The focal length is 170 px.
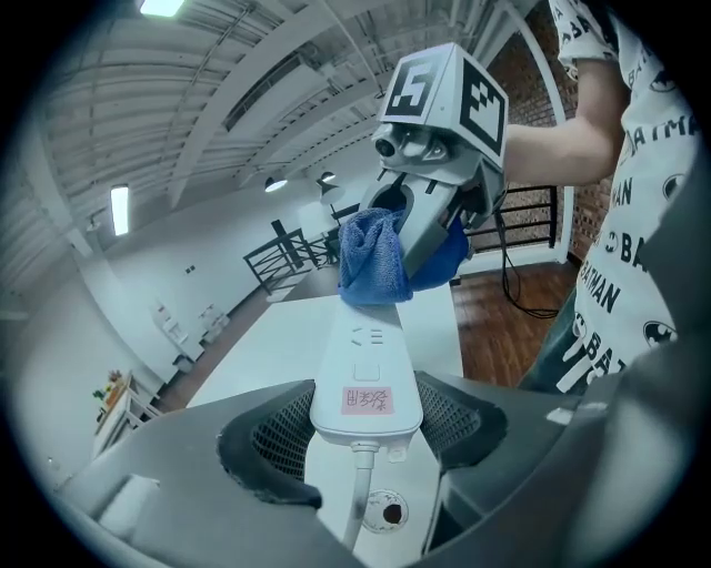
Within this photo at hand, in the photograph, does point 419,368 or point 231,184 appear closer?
point 419,368

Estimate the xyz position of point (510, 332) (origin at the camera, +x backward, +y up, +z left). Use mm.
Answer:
(-864, -303, -995)

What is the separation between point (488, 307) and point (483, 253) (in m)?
0.70

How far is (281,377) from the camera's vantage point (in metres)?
0.38

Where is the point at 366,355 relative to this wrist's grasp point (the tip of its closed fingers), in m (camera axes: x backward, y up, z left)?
(-0.003, 0.005, 0.004)

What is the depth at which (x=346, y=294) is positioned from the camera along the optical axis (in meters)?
0.14

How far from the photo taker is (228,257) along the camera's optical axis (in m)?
3.16

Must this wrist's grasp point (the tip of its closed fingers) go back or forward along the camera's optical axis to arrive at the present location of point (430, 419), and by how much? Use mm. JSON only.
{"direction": "back", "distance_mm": 31}

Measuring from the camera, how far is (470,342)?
955 mm

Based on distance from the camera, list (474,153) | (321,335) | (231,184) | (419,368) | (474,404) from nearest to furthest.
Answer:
(474,404), (474,153), (419,368), (321,335), (231,184)

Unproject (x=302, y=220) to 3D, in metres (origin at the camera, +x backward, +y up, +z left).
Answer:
(-0.864, 0.369, 0.315)

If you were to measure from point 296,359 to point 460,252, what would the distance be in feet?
1.46

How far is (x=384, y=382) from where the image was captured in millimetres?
97

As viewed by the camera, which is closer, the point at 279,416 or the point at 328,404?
the point at 279,416

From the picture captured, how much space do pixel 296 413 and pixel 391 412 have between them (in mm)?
52

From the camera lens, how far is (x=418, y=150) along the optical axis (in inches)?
3.82

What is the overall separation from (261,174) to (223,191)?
1.25m

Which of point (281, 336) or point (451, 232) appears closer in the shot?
point (451, 232)

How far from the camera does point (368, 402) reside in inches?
3.35

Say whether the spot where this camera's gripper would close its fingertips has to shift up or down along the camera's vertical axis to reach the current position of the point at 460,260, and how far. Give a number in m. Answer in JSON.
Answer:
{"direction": "up", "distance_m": 0.082}

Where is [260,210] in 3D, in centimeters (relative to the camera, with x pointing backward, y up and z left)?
(-380.7, 201.6, 260.7)

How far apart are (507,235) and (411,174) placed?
2.01 meters

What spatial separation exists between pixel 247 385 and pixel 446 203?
1.918 feet

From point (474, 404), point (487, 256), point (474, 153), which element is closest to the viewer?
point (474, 404)

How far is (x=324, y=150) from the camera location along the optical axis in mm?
3905

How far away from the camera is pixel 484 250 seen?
1499 millimetres

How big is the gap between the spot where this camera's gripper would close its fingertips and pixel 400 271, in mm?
67
